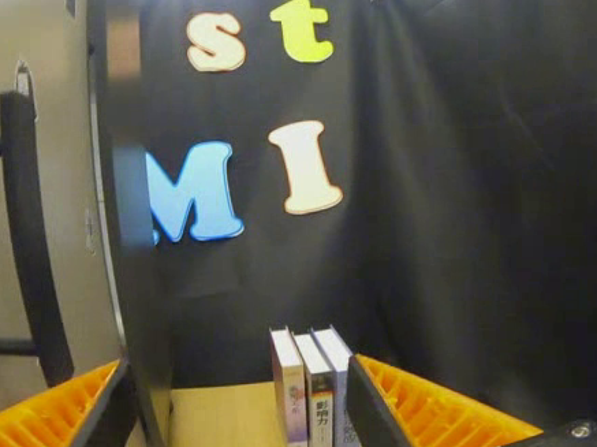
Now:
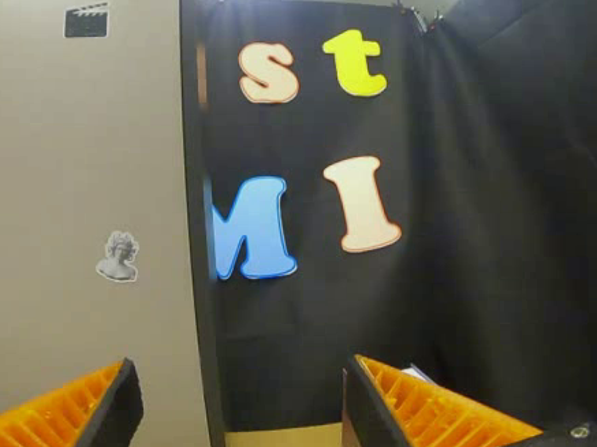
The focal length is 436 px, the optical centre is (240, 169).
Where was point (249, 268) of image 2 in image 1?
[198, 230]
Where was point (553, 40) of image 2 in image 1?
[490, 11]
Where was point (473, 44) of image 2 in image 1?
[417, 12]
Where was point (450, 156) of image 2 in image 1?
[392, 122]
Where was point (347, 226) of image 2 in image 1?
[291, 188]
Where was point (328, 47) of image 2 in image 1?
[275, 15]
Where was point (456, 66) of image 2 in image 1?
[402, 33]
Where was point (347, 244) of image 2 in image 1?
[291, 206]
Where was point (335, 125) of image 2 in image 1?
[281, 91]
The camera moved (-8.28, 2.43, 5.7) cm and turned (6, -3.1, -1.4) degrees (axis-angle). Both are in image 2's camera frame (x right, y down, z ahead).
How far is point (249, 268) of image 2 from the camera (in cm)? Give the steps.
In image 1: (198, 230)
Lens distortion: too large to triangulate
Estimated depth ≈ 112.9 cm
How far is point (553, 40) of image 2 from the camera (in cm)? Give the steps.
In image 1: (490, 11)
Lens distortion: too large to triangulate
Estimated depth ≈ 73.4 cm
